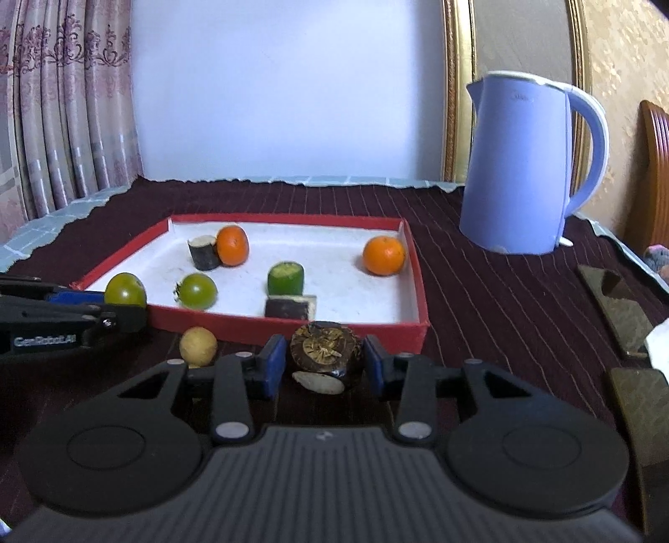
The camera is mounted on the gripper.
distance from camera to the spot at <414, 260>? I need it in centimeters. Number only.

27.0

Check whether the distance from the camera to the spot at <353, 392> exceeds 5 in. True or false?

True

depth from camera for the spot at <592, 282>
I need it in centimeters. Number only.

26.2

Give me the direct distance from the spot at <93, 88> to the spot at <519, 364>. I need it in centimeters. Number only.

145.9

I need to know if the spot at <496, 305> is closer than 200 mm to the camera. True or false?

False

